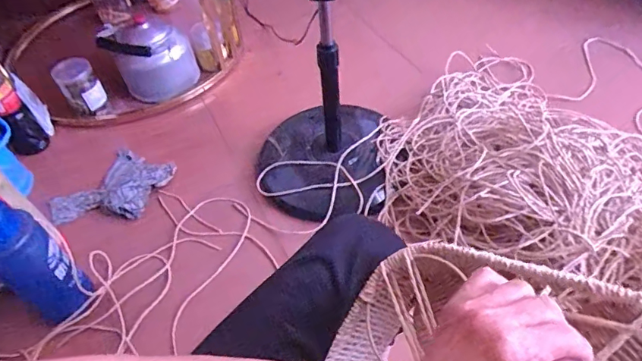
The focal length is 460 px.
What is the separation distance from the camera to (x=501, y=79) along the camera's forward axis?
1.245m

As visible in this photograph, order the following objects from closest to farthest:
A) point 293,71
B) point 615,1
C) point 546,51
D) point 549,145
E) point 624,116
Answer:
point 549,145
point 624,116
point 293,71
point 615,1
point 546,51

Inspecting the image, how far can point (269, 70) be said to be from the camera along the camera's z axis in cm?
133.8

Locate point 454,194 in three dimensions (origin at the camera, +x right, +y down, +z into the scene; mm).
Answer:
(260, 27, 890)

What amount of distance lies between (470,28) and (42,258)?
169.0cm

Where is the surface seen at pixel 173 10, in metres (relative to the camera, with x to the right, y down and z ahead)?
(-0.506, -0.584, 1.571)

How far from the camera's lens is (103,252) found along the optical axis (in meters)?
0.971

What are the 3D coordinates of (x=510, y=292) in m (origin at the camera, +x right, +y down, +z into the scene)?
(0.134, 0.079, 0.324)

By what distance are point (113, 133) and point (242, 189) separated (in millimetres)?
416

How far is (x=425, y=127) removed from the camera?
3.493ft

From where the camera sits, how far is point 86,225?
1.013 metres

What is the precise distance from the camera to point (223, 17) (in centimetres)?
134.1

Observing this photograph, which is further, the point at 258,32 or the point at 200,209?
the point at 258,32

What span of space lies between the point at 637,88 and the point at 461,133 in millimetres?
544

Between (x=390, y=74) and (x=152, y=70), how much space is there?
3.270 feet

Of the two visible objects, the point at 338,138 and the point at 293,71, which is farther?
the point at 293,71

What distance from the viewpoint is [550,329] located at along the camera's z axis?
0.296 metres

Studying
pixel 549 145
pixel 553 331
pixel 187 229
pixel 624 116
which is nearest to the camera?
pixel 553 331

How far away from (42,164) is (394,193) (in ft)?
3.069

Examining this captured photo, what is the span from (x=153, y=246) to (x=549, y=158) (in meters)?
0.821

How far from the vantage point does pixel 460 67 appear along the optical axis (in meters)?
1.236

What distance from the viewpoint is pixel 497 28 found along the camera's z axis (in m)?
1.812

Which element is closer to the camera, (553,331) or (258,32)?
(553,331)
